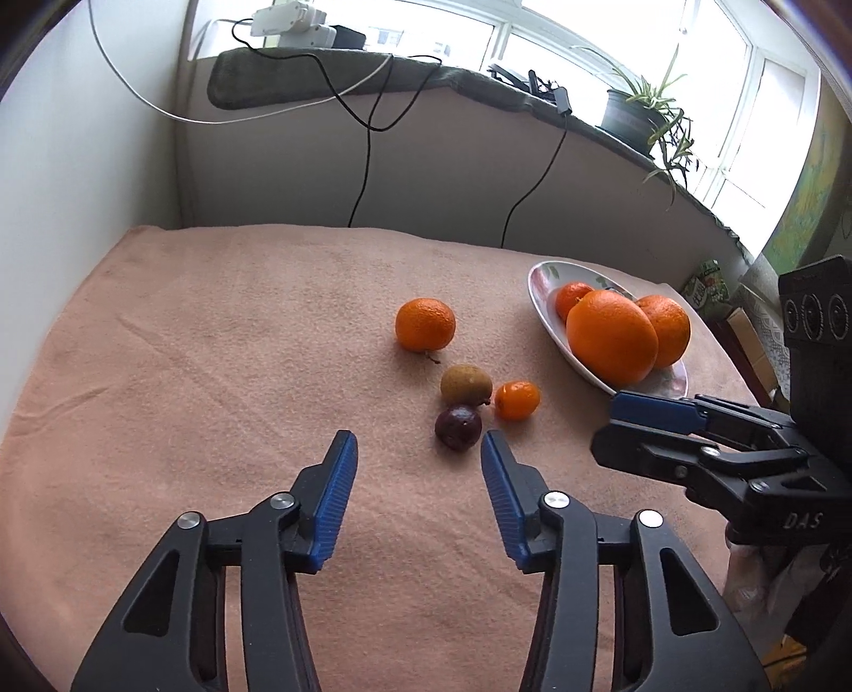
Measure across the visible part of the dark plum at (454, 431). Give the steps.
Actual span ≈ 2.5 cm
Edge pixels: (442, 444), (476, 410)
Apparent span = √((476 - 442)² + (444 - 410)²) = 48 px
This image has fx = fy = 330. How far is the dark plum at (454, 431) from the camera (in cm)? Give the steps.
Distance = focal length × actual span / apparent span = 330 × 2.5 / 48 = 17.2 cm
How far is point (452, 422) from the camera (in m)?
0.164
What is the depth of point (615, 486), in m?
0.168
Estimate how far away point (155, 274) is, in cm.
20.0
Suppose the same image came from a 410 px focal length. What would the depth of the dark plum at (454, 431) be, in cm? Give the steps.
Distance = focal length × actual span / apparent span = 410 × 2.5 / 48 = 21.4 cm
